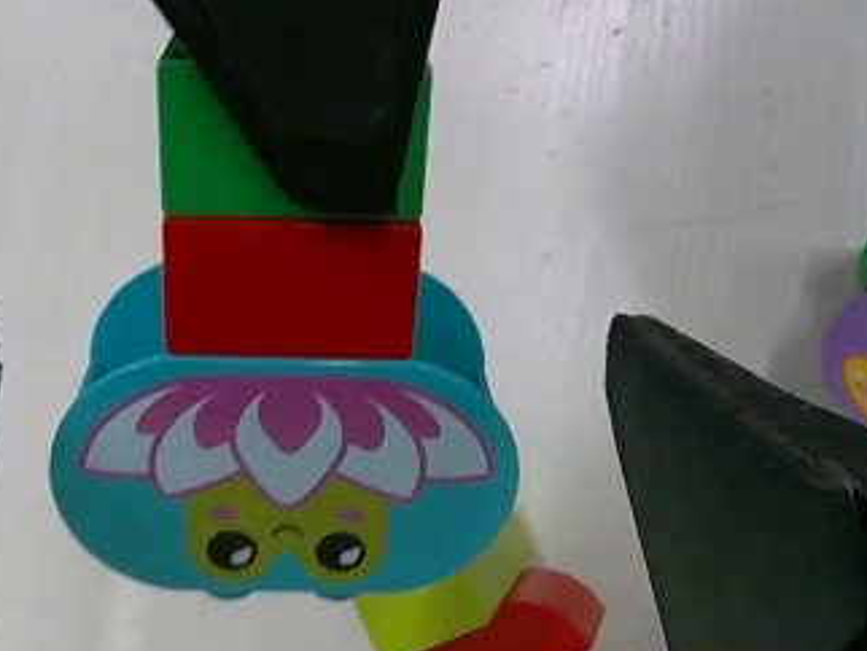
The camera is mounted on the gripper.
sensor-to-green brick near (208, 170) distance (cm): 12.0
